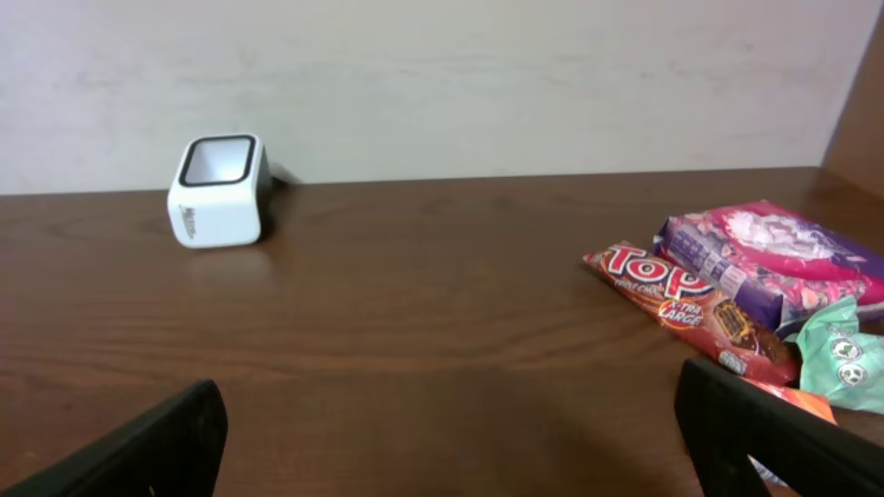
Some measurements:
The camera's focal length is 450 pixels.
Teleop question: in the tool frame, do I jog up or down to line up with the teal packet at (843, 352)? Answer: down
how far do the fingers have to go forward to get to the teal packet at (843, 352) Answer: 14.8 centimeters
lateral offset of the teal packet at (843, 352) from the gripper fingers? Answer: right: 24.4 centimeters
